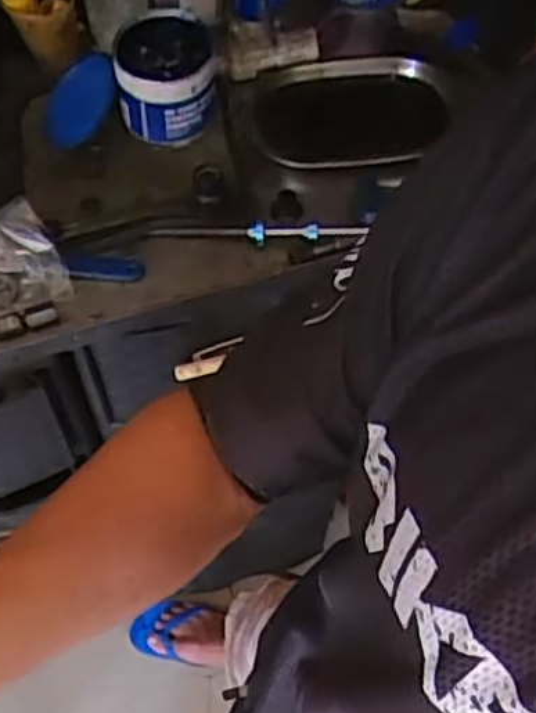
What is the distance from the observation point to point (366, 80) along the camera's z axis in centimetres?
97.5

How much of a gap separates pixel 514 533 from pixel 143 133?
2.404ft

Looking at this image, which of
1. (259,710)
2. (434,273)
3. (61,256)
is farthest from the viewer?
(61,256)

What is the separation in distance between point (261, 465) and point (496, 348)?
169 mm

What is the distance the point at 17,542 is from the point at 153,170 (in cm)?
59.4

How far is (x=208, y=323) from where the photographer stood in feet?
2.757

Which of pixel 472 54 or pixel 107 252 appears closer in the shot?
pixel 107 252

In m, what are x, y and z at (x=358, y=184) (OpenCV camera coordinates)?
(0.089, -0.171, 0.870)

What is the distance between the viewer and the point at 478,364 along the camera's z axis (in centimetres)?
28.1

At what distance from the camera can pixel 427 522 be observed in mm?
288

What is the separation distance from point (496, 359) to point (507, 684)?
0.103 metres

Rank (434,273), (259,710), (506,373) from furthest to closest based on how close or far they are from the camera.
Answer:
(259,710) > (434,273) > (506,373)

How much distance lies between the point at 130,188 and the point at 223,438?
50.7 cm

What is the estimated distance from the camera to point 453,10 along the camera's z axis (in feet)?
3.366

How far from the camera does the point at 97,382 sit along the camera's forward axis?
890 mm

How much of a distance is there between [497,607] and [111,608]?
195mm

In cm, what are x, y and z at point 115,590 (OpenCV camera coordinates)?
(-7.2, 11.2, 38.3)

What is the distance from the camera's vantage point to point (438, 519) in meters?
0.283

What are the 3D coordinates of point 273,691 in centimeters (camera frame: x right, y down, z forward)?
(0.4, 22.9, 55.1)

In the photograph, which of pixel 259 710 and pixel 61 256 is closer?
pixel 259 710

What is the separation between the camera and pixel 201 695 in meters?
1.406

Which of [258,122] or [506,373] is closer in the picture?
[506,373]

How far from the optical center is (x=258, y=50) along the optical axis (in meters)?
0.953
